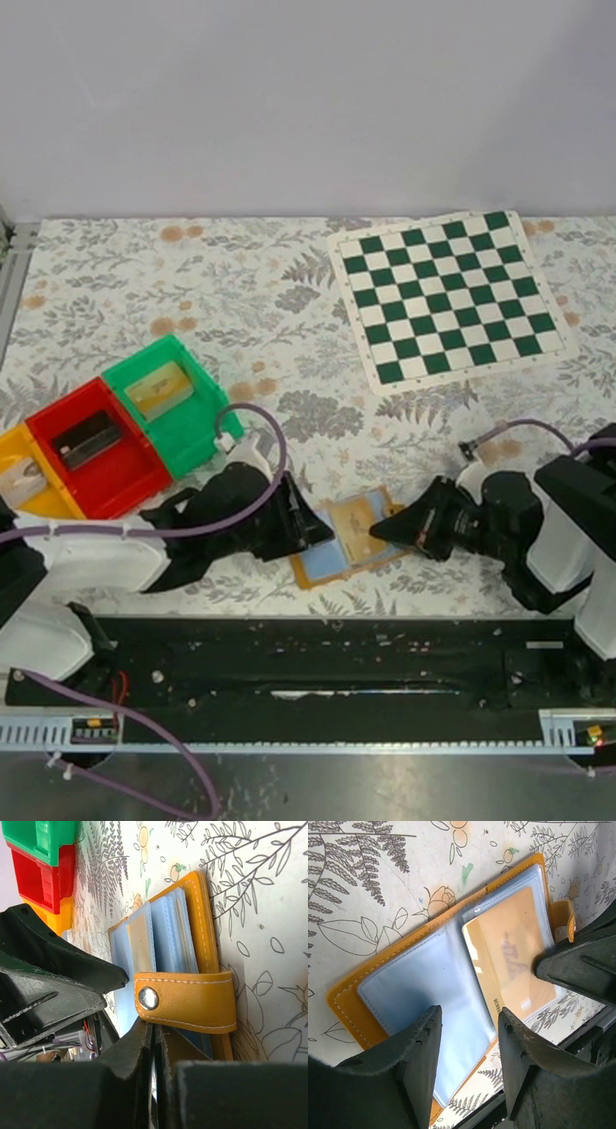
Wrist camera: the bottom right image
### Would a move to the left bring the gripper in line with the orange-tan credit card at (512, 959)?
No

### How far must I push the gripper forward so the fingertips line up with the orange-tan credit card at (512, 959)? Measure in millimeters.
About 42 mm along the axis.

